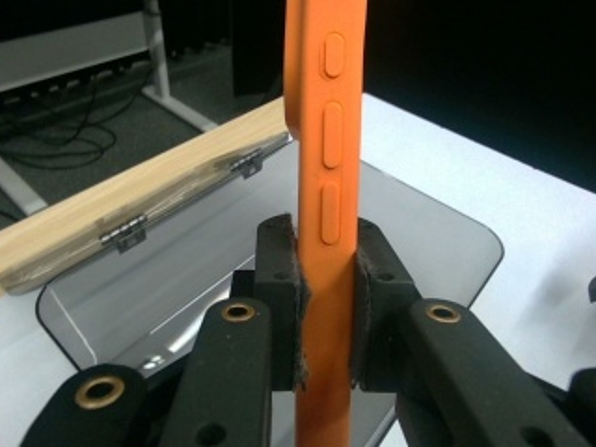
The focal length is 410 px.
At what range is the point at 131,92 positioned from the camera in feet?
6.287

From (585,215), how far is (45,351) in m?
0.532

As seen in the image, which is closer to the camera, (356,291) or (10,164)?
(356,291)

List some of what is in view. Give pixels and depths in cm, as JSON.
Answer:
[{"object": "case", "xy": [328, 187], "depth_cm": 8.3}]

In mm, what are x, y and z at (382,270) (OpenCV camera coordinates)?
(17, 9, 81)

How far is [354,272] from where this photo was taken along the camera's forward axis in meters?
0.086

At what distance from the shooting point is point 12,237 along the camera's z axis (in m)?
0.373

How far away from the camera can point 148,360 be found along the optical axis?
0.280 metres

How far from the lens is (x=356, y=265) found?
0.278 ft

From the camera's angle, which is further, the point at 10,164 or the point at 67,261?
the point at 10,164

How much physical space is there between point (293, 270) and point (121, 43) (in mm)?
1834

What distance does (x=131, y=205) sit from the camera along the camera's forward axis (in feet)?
1.372

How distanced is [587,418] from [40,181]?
66.04 inches

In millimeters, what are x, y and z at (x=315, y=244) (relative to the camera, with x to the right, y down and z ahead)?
(4, 4, 85)

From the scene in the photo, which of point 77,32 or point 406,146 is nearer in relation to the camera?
point 406,146

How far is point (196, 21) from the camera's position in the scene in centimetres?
215.2

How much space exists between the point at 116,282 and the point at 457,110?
756 mm

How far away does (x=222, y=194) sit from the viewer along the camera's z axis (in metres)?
0.412
